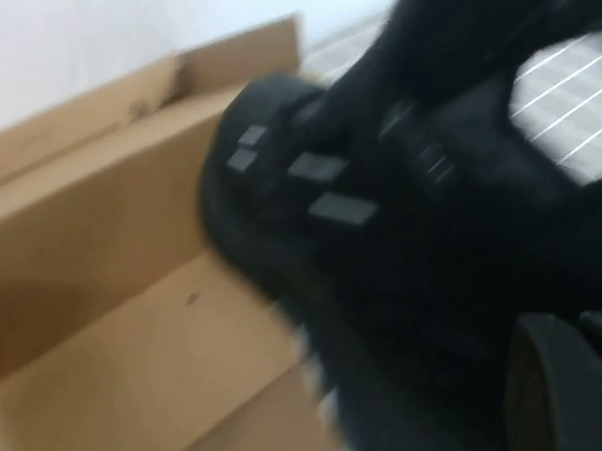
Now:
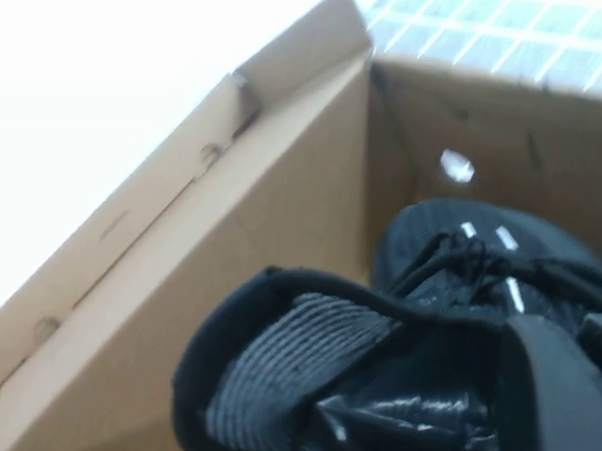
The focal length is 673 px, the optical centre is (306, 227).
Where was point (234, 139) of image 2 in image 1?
[161, 106]
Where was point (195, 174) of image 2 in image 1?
[119, 121]
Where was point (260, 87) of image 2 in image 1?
[197, 73]
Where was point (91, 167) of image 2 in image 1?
[32, 83]
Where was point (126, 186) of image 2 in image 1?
[56, 110]
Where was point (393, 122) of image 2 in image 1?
hidden
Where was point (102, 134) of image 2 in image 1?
[52, 61]
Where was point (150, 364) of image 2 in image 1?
[56, 239]
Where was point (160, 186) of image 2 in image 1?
[85, 121]
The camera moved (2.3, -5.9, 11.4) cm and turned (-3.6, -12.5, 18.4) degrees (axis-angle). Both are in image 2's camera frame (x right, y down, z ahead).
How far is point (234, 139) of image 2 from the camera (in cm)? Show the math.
Match in image 1: (161, 106)
Lens distortion: small
With the camera's turn undone = (161, 106) rotated by (3.6, 12.5, -18.4) degrees = (270, 95)
Parallax in y = 95 - 139 = -44 px
Pixels from centre = 95 - 227 = -132 px
Depth = (focal length * move down - pixels from centre * move ahead) / parallax = (673 * (-5.9) - (-132) * 11.4) / (-44) = (-3970.7 - (-1504.8)) / (-44) = -2465.9 / (-44) = 56.0 cm
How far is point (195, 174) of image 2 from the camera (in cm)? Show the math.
Match in image 1: (119, 121)
Lens distortion: small
With the camera's turn undone = (119, 121) rotated by (3.6, 12.5, -18.4) degrees = (238, 123)
Parallax in y = 123 - 174 = -51 px
Pixels from centre = 123 - 227 = -104 px
Depth = (focal length * move down - pixels from centre * move ahead) / parallax = (673 * (-5.9) - (-104) * 11.4) / (-51) = (-3970.7 - (-1185.6)) / (-51) = -2785.1 / (-51) = 54.6 cm
